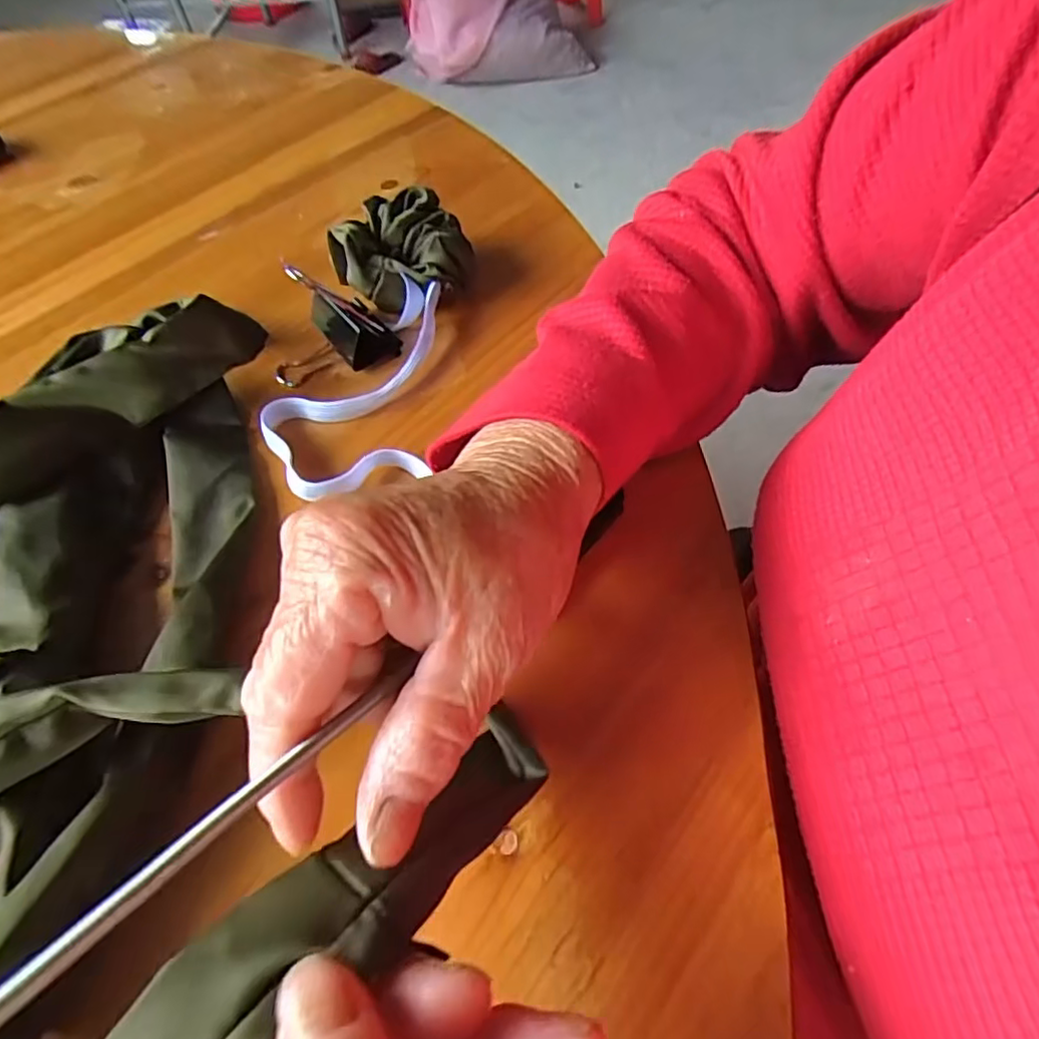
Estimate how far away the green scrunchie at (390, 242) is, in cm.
35.2
